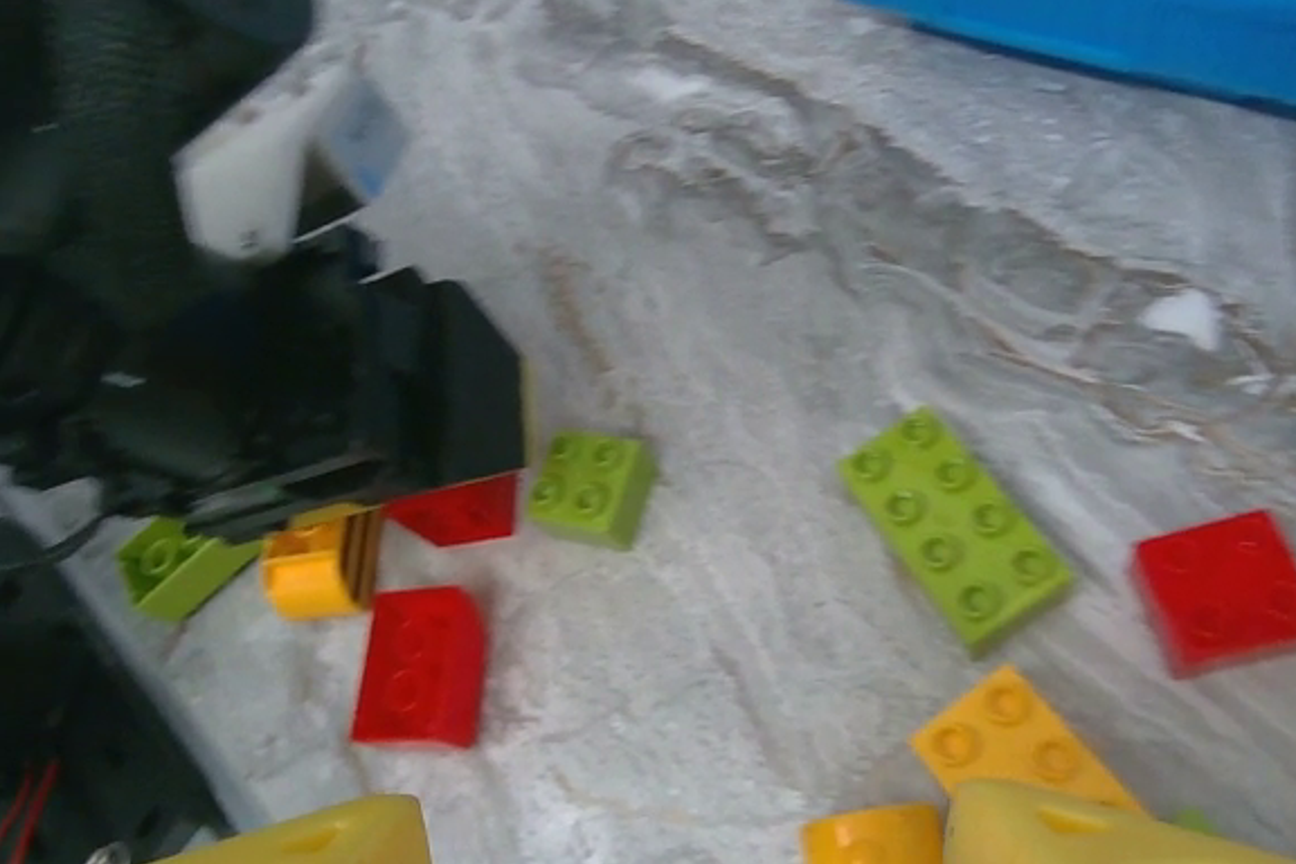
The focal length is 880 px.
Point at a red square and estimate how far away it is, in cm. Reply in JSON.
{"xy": [1229, 590], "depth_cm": 20.4}
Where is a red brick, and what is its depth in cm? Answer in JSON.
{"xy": [421, 664], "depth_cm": 26.9}
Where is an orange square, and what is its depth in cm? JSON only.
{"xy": [1015, 736], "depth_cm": 20.7}
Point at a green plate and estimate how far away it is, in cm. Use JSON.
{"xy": [955, 523], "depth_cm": 23.2}
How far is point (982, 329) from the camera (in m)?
0.274
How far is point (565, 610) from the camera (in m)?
0.284
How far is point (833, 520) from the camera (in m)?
0.265
